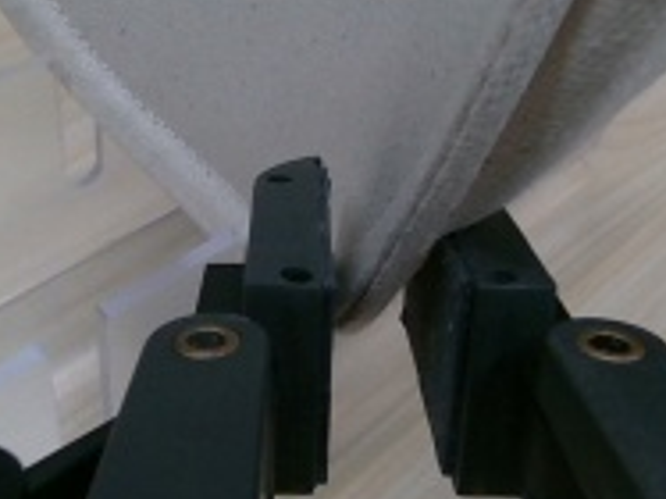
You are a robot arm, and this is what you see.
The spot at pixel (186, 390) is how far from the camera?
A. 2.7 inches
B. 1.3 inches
A

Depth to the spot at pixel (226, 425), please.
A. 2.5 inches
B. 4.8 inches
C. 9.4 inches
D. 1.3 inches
A

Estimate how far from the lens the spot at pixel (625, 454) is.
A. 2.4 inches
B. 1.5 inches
A

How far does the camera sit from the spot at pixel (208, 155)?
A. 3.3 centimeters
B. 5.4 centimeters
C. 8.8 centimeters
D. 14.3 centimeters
D

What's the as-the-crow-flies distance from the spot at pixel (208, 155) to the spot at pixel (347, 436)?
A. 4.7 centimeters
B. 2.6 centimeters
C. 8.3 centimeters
C

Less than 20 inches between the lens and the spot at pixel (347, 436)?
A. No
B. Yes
B

